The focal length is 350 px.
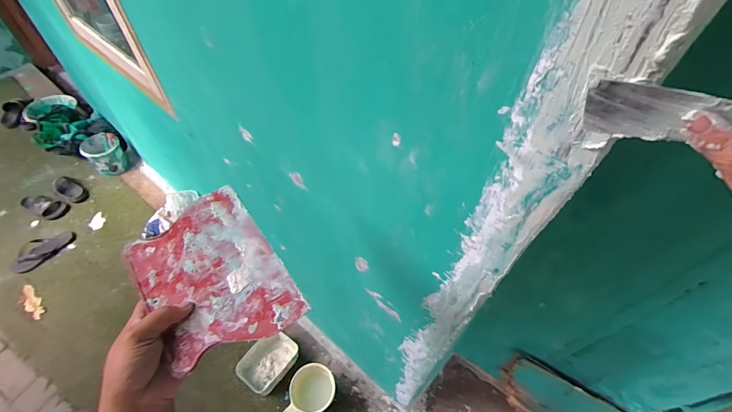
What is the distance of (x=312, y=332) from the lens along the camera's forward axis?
1.457 metres

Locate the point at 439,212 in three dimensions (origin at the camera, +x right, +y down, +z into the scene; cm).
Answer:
(9.1, 0.9, 43.9)

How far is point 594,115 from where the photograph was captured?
0.815 ft

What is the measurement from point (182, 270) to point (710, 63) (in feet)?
2.069

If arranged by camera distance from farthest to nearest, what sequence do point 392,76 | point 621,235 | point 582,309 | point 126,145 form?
1. point 126,145
2. point 582,309
3. point 621,235
4. point 392,76

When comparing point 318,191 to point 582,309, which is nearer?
point 318,191

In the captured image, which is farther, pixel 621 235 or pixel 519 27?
pixel 621 235

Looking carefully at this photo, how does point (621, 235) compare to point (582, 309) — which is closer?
point (621, 235)

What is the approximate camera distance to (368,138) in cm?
45.7

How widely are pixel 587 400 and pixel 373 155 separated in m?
1.084

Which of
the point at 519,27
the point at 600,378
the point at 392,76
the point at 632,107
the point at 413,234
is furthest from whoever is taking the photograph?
the point at 600,378

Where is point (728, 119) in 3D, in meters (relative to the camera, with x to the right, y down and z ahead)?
(0.202, -0.049, 0.197)

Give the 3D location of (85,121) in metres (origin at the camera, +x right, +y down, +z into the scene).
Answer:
(-1.706, -0.517, 2.154)

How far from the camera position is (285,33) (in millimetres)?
445

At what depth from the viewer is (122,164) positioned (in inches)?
80.38

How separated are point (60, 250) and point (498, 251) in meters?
2.300

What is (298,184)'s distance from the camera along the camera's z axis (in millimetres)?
702

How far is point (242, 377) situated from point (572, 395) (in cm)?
111.3

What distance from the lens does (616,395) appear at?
2.986ft

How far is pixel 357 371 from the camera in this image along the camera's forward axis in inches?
53.56

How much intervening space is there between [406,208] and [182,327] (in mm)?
303

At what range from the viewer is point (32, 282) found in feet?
5.970

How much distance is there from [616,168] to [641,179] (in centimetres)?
3.7
